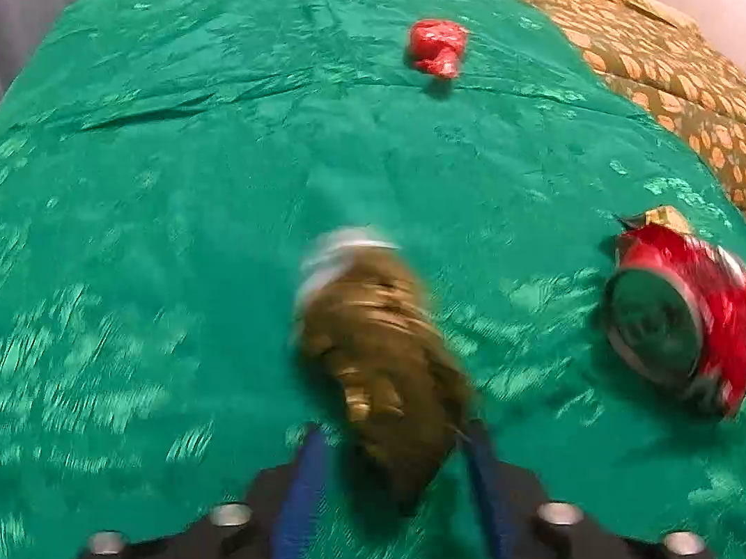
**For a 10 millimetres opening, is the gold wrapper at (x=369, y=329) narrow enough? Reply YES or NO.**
NO

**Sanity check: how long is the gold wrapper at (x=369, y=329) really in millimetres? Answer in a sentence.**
The actual length of the gold wrapper at (x=369, y=329) is close to 68 millimetres.

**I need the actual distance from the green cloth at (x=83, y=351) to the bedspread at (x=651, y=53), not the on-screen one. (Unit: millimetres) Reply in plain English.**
Straight-line distance, the green cloth at (x=83, y=351) to the bedspread at (x=651, y=53): 884 millimetres.

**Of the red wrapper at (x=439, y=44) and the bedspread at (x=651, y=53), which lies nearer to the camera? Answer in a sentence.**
Of the bedspread at (x=651, y=53) and the red wrapper at (x=439, y=44), the one nearer the lens is the red wrapper.

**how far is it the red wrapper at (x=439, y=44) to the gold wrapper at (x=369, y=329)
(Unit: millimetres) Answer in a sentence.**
The gold wrapper at (x=369, y=329) lies at a distance from the red wrapper at (x=439, y=44) of about 282 millimetres.

